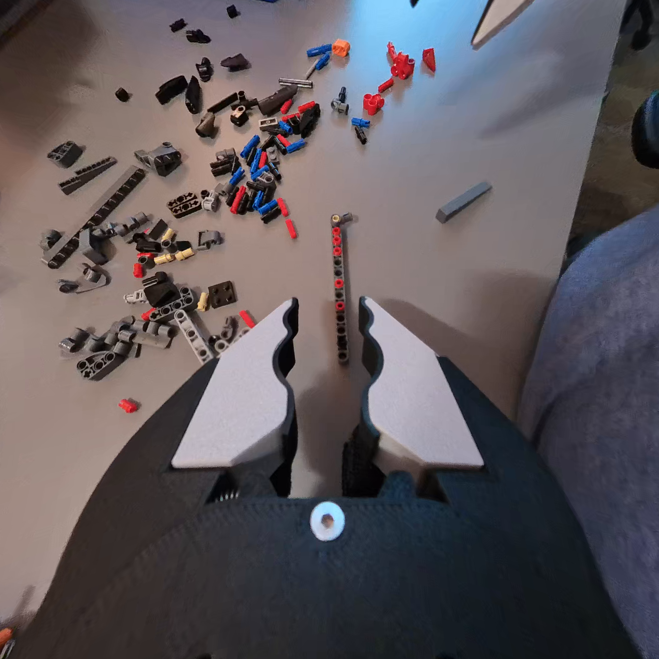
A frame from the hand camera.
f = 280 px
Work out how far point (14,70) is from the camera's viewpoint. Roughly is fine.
Around 11 inches.
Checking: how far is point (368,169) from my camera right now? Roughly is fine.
Around 9 inches.
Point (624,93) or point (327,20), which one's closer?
Point (327,20).
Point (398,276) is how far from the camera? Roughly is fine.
Around 7 inches.
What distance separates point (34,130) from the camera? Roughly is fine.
Around 10 inches.
